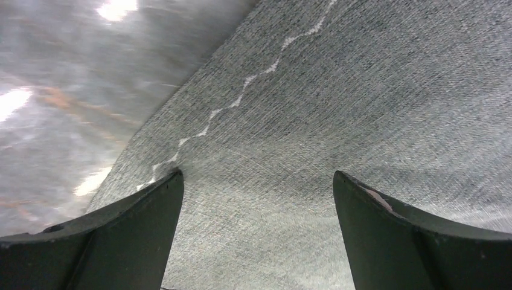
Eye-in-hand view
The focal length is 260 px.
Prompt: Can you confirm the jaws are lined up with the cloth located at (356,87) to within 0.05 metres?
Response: nope

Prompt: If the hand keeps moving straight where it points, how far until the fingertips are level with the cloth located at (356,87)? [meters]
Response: about 0.020 metres

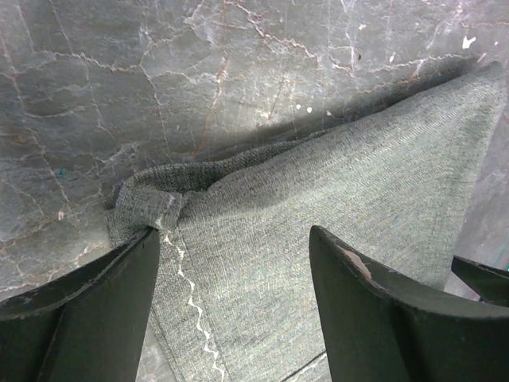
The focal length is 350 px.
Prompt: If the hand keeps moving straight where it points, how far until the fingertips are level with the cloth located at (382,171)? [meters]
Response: about 0.062 metres

